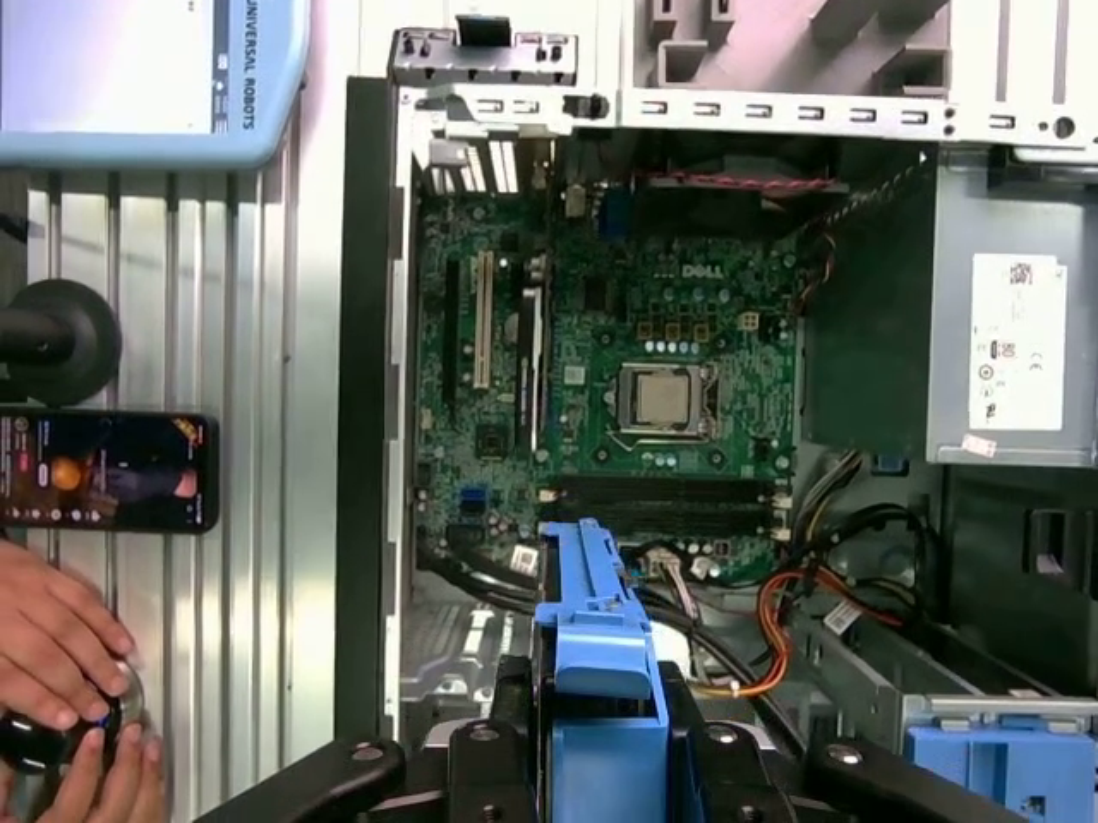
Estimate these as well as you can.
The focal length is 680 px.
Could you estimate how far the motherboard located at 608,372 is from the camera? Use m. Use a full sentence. The camera is separated from the motherboard located at 608,372 by 0.438 metres.
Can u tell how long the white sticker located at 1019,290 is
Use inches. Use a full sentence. In real life, the white sticker located at 1019,290 is about 3.0 inches long.
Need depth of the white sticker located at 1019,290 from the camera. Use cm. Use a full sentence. The estimated depth of the white sticker located at 1019,290 from the camera is 29.9 centimetres.
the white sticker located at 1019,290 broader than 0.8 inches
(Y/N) Y
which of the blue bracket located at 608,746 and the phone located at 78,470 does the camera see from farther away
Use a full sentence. When the blue bracket located at 608,746 and the phone located at 78,470 are compared by camera distance, the farther is the phone.
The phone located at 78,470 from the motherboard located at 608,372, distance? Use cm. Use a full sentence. The real-world distance between the phone located at 78,470 and the motherboard located at 608,372 is approximately 35.4 centimetres.
